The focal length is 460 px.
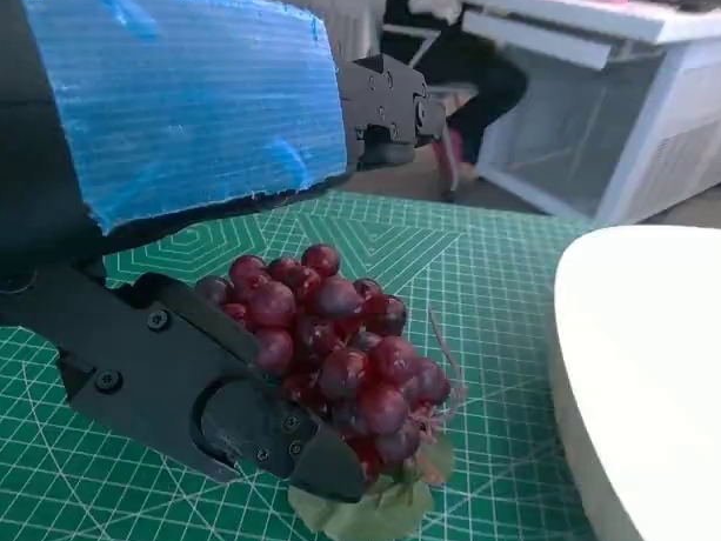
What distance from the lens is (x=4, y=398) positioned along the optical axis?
20.6cm

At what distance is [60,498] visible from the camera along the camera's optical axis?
6.83 inches

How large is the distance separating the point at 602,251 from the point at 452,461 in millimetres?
136

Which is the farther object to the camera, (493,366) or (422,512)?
(493,366)

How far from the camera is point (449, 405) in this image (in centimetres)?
22.1

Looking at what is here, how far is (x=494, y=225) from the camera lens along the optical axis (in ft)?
1.21

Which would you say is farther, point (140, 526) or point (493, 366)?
point (493, 366)

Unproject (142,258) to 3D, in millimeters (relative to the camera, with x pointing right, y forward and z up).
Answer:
(-142, 297, 8)

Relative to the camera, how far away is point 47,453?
0.19m

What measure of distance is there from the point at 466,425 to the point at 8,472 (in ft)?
0.63

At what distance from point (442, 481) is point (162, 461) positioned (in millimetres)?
116

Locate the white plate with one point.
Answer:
(661, 368)

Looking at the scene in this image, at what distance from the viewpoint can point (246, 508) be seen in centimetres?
17.6

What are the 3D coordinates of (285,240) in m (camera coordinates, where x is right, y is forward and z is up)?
(-0.053, 0.327, 0.021)

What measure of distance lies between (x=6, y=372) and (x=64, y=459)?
6.5 cm

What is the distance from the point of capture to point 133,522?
16.9cm

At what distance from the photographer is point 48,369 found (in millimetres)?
221
